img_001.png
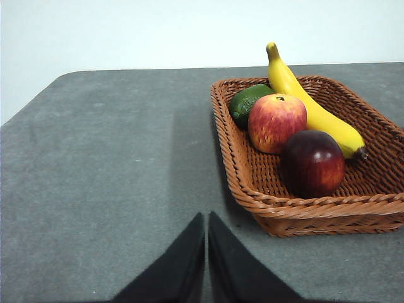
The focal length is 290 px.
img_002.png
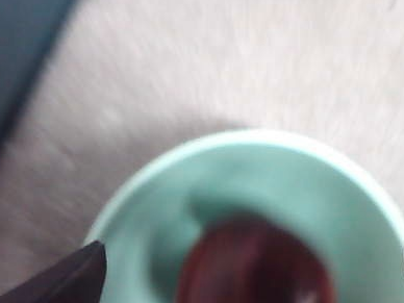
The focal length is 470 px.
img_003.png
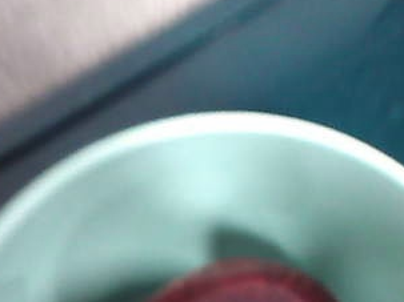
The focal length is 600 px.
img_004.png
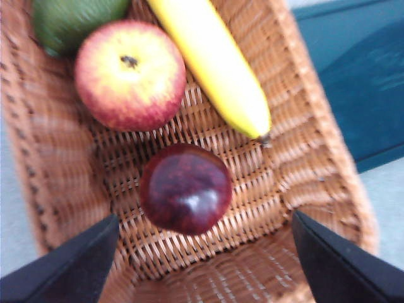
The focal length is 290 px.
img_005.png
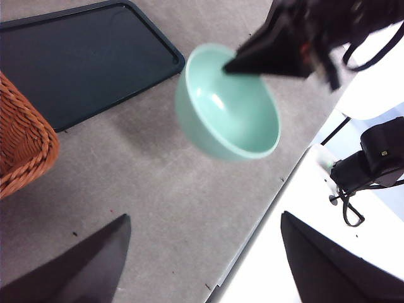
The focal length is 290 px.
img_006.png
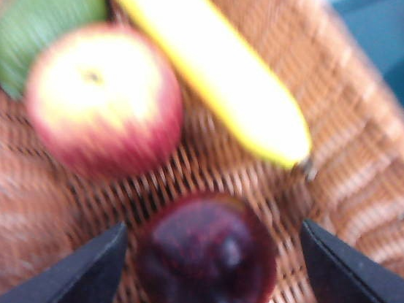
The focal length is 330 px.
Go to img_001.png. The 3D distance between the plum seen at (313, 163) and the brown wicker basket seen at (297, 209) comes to 0.071 m.
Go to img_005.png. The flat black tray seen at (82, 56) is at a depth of 0.399 m.
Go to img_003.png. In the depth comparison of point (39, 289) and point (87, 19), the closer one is point (39, 289).
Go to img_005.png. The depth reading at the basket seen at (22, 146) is 0.278 m.
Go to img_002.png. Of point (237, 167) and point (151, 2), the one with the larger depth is point (151, 2).
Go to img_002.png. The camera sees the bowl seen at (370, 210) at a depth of 0.168 m.
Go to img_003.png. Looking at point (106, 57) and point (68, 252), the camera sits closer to point (68, 252).
